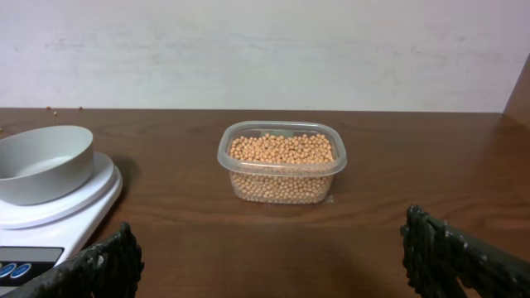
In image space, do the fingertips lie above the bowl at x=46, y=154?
no
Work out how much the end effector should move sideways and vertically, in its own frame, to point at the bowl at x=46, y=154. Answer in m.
left: 0.292 m, down: 0.086 m
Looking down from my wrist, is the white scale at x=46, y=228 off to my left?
yes
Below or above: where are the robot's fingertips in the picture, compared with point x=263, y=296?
above
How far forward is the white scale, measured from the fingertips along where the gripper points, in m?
~0.151 m
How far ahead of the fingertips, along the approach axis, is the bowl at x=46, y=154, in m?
~0.248 m
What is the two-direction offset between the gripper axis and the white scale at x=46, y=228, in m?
left: 0.233 m, down: 0.128 m
